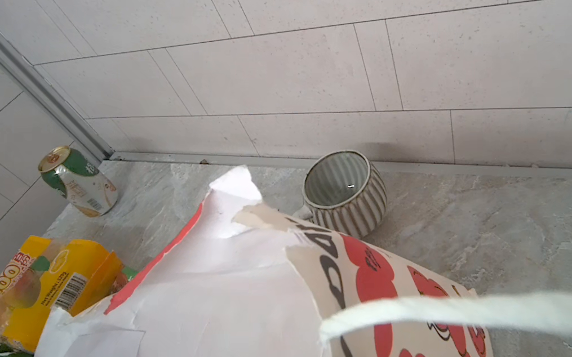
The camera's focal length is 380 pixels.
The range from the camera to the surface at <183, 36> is 54.6 cm.
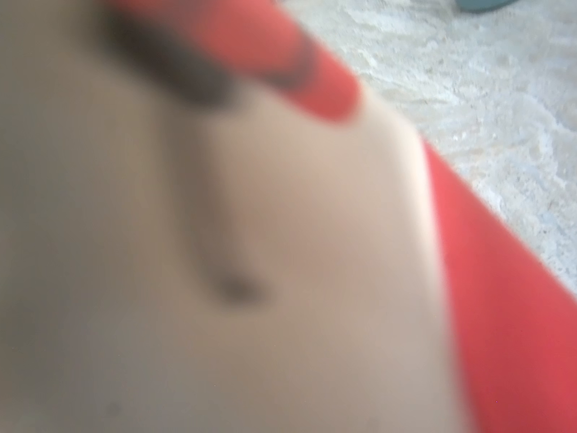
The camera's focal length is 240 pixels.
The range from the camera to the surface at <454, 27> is 28.8 cm.
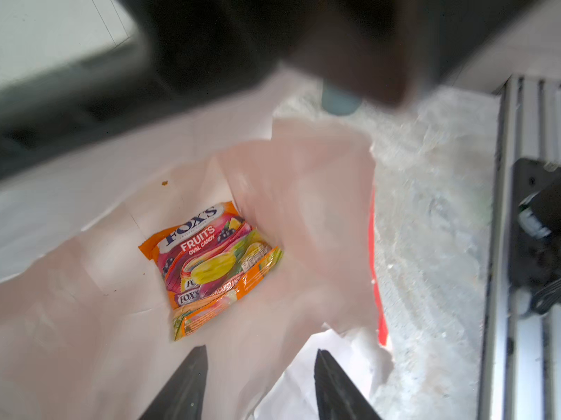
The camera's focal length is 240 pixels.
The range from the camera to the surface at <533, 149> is 39.5 cm.
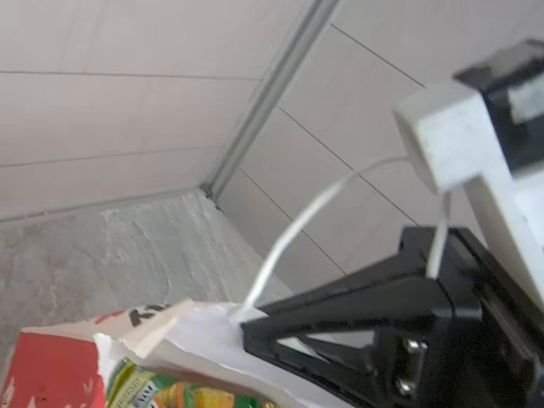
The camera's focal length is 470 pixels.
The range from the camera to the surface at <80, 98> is 56.5 cm.
